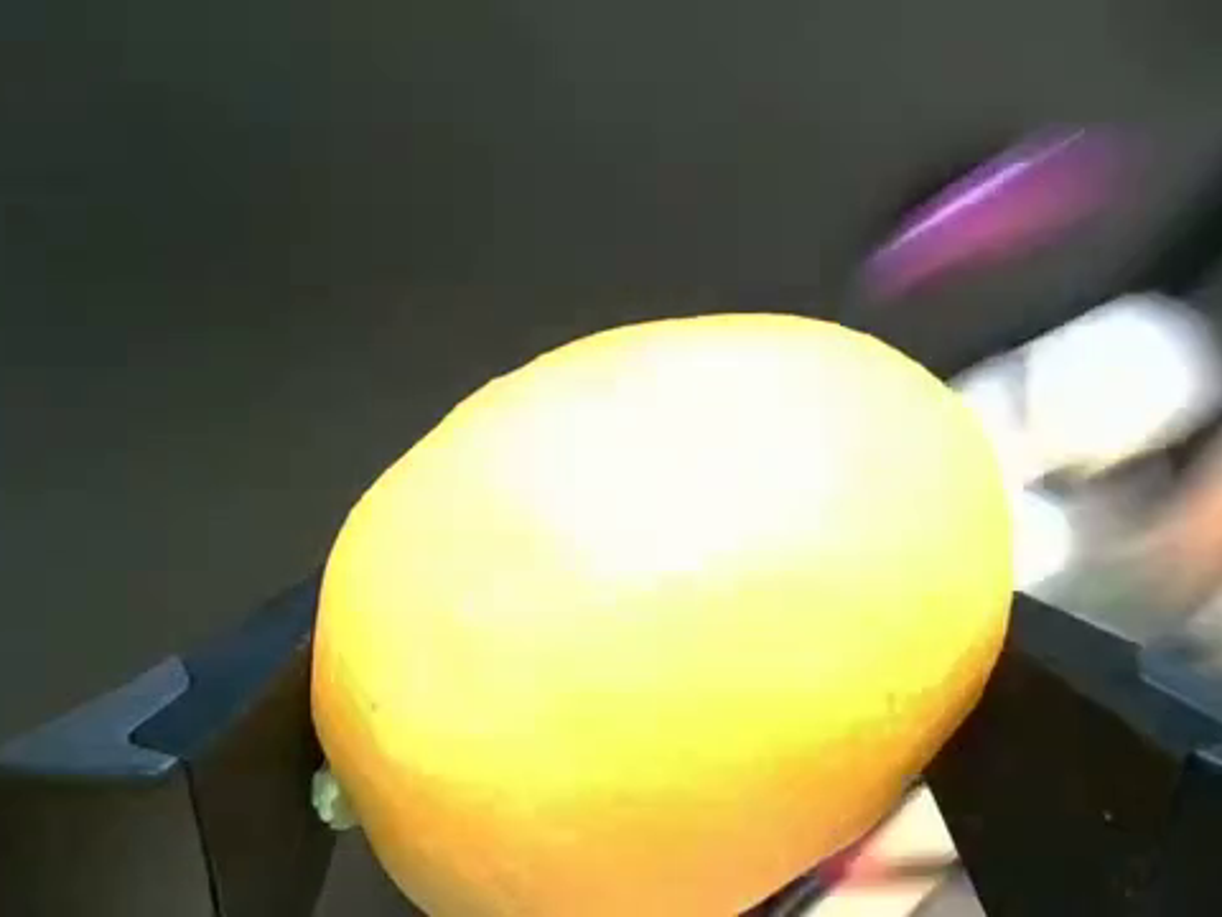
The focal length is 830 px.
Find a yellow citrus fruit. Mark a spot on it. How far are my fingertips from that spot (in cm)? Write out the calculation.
Where the fingertips would meet: at (651, 601), depth ≈ 10.9 cm
Yellow citrus fruit: at (658, 612), depth ≈ 6.4 cm
Forward = object depth - fingertip depth = 6.4 - 10.9 = -4.5 cm
Right of the fingertips ≈ -0.4 cm
Down from the fingertips ≈ -0.7 cm
Total distance = sqrt(forward^2 + right^2 + down^2) = sqrt((-4.5)^2 + (-0.4)^2 + (-0.7)^2) = 4.6 cm
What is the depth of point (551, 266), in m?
0.201
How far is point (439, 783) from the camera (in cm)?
6.7
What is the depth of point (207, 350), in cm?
17.7
